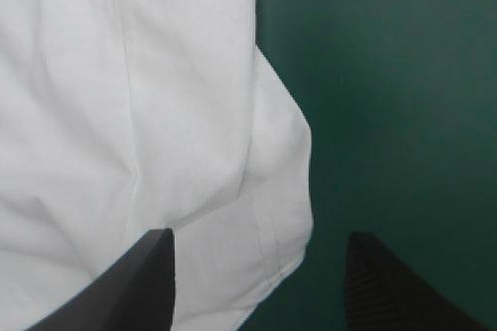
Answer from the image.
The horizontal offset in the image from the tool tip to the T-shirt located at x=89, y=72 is 7.4 centimetres left.
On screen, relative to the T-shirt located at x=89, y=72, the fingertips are lower.
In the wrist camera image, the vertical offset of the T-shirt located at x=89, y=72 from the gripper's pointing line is 2.5 centimetres up.
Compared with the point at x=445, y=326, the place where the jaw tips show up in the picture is higher.
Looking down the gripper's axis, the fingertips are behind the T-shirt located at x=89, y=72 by 10.6 centimetres.
